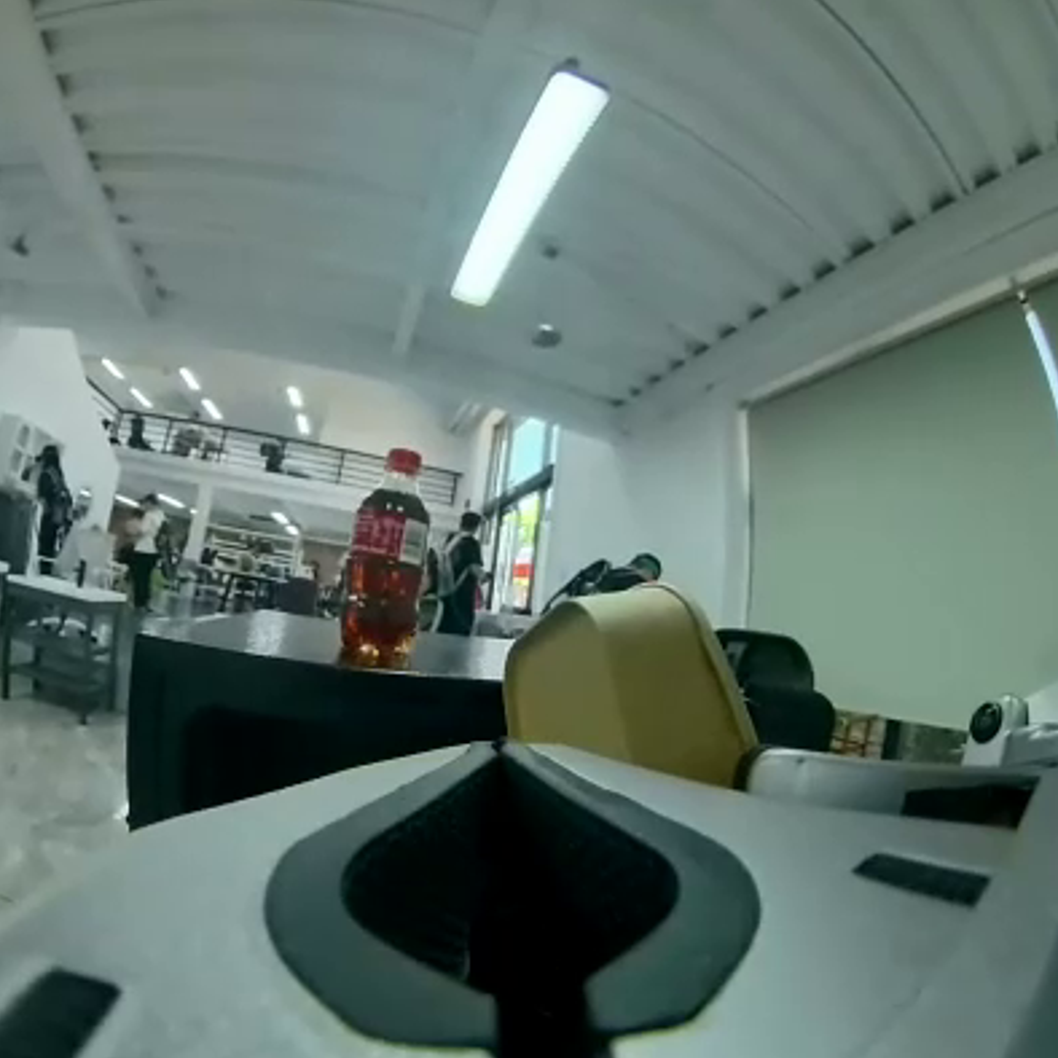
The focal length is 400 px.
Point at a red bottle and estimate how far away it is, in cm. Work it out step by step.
Position in the image: (390, 541)
Endpoints: (351, 553), (423, 562)
Apparent span = √((423 − 351)² + (562 − 553)²) = 73 px
Real span ≈ 5.3 cm
Depth = focal length × real span ÷ apparent span = 400 × 5.3 ÷ 73 = 29.0 cm
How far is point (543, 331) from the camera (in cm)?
193.0
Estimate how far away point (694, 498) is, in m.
2.504
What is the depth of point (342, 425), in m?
4.336
